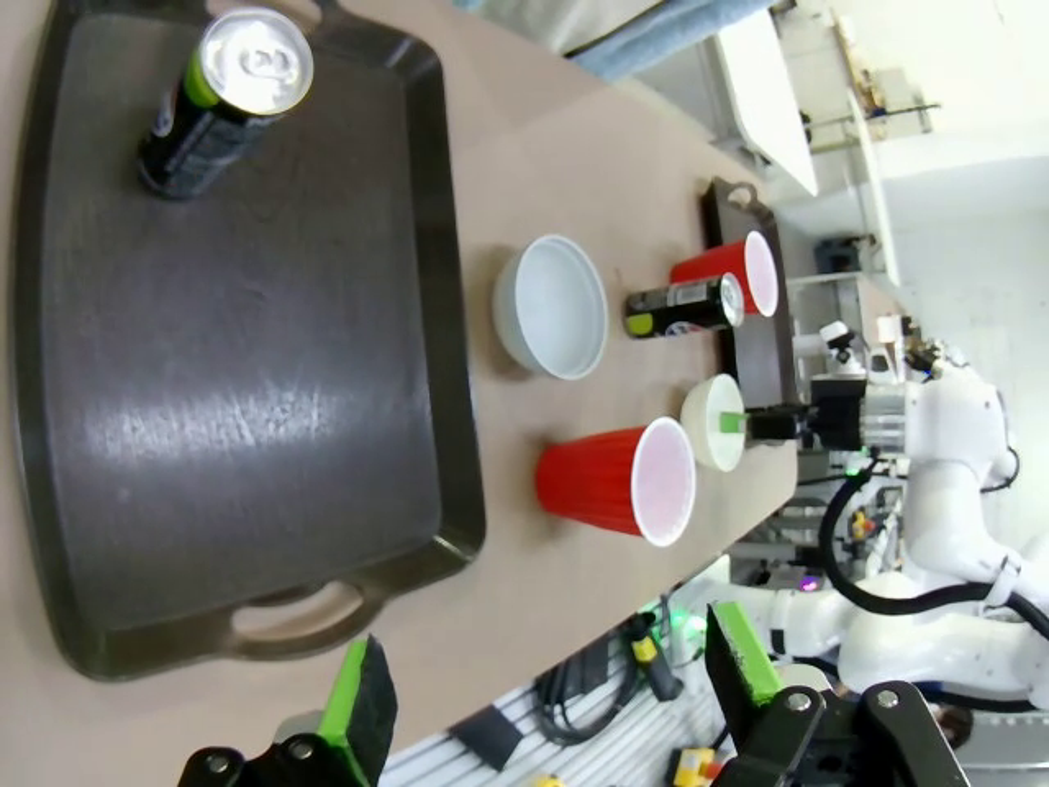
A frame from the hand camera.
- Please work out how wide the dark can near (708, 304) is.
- Roughly 4.6 centimeters.
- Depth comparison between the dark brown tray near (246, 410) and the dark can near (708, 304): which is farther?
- the dark can
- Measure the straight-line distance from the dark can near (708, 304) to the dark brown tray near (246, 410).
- The distance is about 40.0 centimeters.
